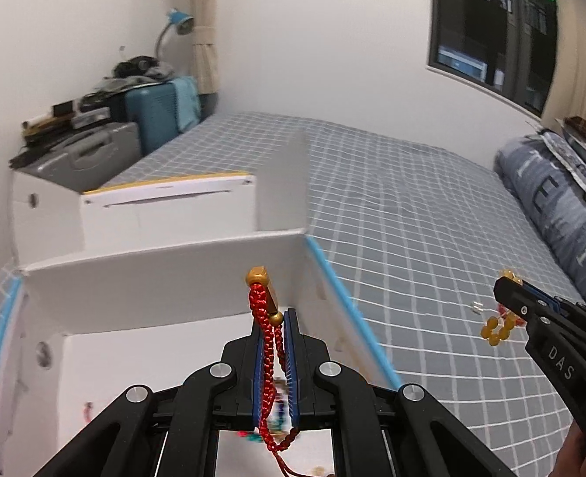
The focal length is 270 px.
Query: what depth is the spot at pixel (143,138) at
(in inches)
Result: approx. 33.3 in
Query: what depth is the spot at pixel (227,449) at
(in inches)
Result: approx. 7.7 in
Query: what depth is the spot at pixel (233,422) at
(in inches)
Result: approx. 2.3 in
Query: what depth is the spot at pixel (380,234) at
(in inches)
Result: approx. 22.1 in
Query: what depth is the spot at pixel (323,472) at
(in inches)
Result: approx. 7.3 in
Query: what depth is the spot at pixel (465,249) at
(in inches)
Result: approx. 22.3 in
